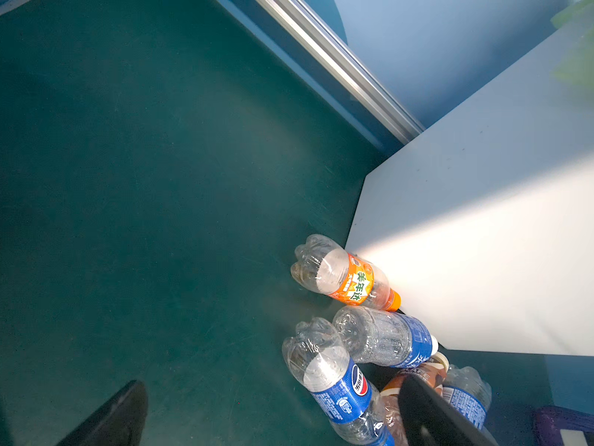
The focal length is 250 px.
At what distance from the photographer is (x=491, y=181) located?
0.231 m

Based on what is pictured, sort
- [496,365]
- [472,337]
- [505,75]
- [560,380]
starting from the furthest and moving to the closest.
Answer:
1. [560,380]
2. [496,365]
3. [472,337]
4. [505,75]

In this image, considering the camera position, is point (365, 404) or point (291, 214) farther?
point (291, 214)

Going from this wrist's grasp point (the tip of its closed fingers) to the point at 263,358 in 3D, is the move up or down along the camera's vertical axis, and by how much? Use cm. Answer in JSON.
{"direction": "down", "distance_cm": 7.7}

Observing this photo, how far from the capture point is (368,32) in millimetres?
403

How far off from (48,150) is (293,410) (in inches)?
13.00

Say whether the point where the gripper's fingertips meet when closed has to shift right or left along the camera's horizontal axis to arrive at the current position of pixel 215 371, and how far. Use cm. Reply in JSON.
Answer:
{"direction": "left", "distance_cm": 6.7}

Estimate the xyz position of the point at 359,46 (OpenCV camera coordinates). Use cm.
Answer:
(9.6, -25.8, 41.9)

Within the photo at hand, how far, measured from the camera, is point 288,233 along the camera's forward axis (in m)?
0.321

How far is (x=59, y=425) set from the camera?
153mm

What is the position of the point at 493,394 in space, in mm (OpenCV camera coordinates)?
(354, 292, 476)

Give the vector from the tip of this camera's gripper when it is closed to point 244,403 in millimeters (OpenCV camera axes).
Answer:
(-41, 107, 137)

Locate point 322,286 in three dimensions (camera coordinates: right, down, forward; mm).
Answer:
(26, 67, 277)

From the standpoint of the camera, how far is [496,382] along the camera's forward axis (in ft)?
1.622

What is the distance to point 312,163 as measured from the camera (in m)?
0.389

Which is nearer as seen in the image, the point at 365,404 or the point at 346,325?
the point at 365,404

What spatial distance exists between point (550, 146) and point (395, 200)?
0.139 m

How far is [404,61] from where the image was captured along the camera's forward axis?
0.420 metres

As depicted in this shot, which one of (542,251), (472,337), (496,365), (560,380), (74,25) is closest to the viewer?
(542,251)

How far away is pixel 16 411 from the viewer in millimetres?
143

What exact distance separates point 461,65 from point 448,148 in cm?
18.3

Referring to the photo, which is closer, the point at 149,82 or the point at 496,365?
the point at 149,82

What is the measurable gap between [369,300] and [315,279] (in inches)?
2.83

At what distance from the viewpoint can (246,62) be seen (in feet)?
1.242

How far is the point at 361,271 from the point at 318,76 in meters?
0.320

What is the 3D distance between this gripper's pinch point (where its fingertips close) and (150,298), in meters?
0.171

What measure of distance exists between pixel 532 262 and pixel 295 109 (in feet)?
1.096
